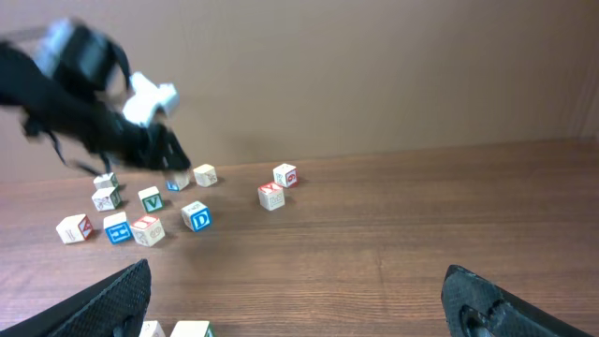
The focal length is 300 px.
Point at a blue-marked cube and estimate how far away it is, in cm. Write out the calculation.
Position in the image: (194, 212)
Edge pixels: (184, 222), (209, 210)
Size in the image = √((209 − 184)² + (222 − 210)²) = 28 px
Actual size ≈ 3.8 cm
Depth = focal length × actual size / size in the image = 300 × 3.8 / 28 = 40.7 cm
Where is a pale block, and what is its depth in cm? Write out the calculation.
Position in the image: (271, 195)
Edge pixels: (267, 184), (275, 208)
Size in the image = √((275 − 267)² + (208 − 184)²) = 25 px
Actual size ≈ 3.9 cm
Depth = focal length × actual size / size in the image = 300 × 3.9 / 25 = 46.8 cm
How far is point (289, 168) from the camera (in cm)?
52.5
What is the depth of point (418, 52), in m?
0.537
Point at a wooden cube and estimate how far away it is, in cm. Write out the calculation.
Position in the image: (73, 228)
Edge pixels: (68, 216), (81, 241)
Size in the image = √((81 − 68)² + (241 − 216)²) = 28 px
Actual size ≈ 4.3 cm
Depth = focal length × actual size / size in the image = 300 × 4.3 / 28 = 46.1 cm
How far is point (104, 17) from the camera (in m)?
0.535
